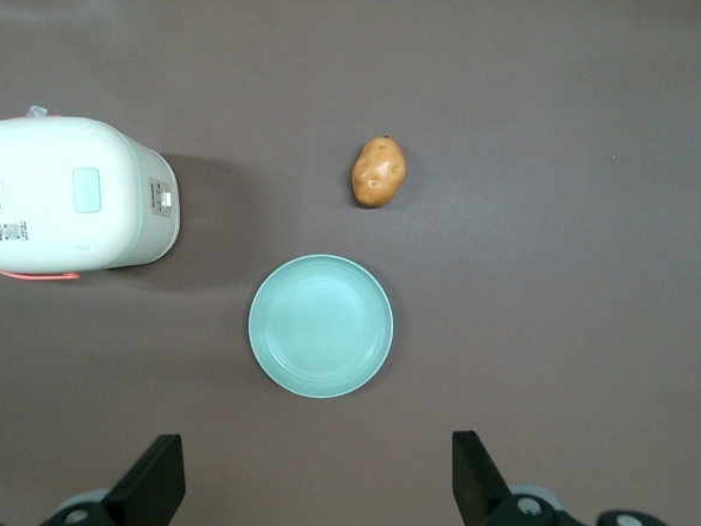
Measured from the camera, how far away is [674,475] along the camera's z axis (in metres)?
0.657

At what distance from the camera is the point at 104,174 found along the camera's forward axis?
0.467m

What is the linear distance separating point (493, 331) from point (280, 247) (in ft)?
1.072

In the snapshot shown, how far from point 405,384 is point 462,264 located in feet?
0.622

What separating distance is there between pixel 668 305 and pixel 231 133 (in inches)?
26.43

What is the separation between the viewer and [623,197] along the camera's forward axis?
0.647 m

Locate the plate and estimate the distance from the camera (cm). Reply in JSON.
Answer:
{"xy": [322, 326], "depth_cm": 64.3}

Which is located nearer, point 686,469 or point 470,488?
point 470,488

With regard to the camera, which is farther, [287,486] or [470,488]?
[287,486]

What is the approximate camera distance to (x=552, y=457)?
0.656 m

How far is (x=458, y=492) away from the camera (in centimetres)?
12.6

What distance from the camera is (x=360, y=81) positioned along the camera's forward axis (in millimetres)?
643

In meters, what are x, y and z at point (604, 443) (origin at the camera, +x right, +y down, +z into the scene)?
(0.371, 0.264, 0.655)

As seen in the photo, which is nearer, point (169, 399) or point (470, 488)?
point (470, 488)

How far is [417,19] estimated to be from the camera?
25.23 inches

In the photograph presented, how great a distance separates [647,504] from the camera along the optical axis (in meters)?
0.658

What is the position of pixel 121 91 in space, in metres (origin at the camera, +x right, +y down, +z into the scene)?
(-0.322, -0.241, 0.642)

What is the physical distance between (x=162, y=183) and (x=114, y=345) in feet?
0.840
